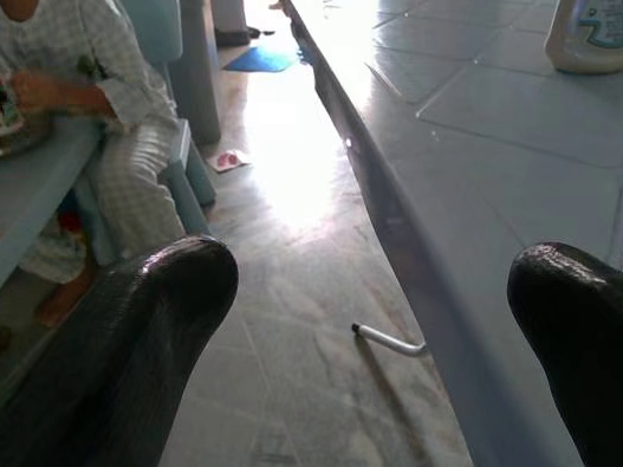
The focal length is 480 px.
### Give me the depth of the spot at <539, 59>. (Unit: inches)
Depth: 13.2 inches.

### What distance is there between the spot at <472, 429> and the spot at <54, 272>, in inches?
Around 43.9 inches.

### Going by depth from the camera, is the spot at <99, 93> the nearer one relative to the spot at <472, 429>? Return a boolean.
false

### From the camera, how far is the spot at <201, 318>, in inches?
3.7 inches from the camera.

